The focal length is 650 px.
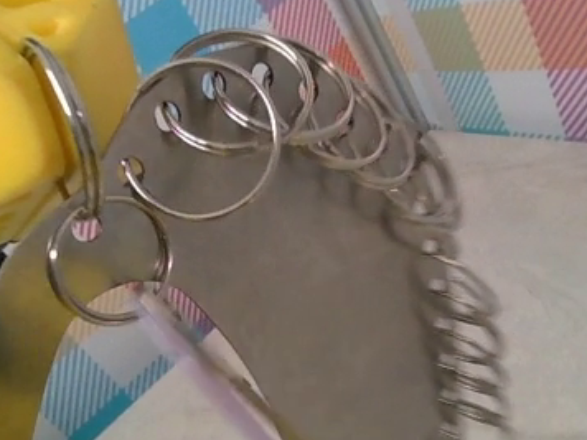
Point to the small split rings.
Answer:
[55,256]

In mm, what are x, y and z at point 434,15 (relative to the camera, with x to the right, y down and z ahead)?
(171, -246, 796)

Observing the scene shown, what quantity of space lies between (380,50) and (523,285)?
43.9 cm

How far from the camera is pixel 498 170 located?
754mm

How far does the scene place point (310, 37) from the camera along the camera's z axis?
0.868m

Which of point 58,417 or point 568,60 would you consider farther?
point 58,417

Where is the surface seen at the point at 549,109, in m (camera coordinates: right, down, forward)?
(0.294, -0.126, 0.748)

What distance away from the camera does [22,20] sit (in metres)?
0.096

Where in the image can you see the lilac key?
[223,391]

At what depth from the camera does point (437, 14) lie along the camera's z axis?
31.25 inches

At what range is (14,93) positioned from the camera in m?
0.083

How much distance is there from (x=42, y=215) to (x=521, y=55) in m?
0.720

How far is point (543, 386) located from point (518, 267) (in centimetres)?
14.6

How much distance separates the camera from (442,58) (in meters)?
0.838

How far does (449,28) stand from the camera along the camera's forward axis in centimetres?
79.3

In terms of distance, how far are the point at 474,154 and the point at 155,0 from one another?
1.381 ft

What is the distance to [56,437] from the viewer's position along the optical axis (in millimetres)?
776

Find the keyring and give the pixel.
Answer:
(470, 345)
